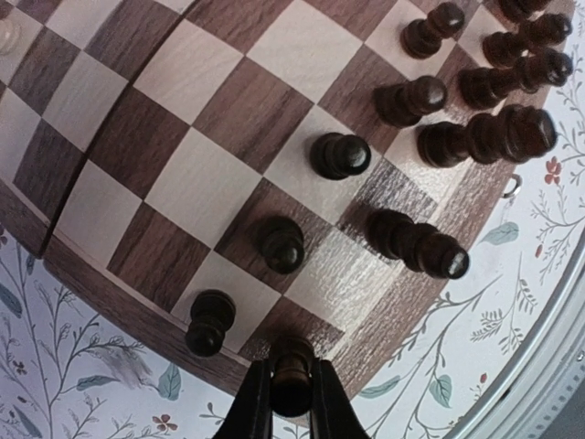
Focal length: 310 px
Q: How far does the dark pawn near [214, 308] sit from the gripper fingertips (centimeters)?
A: Roughly 3 centimeters
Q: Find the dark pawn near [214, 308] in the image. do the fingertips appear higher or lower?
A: Lower
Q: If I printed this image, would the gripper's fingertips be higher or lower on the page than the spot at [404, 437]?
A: Higher
